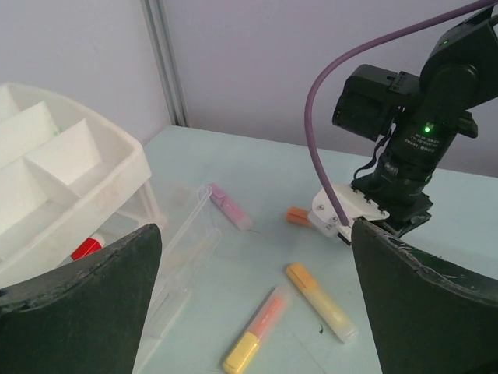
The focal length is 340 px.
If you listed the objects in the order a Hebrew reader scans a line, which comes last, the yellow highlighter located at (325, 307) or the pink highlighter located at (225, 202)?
The pink highlighter.
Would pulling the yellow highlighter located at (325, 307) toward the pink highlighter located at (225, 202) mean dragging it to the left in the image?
Yes.
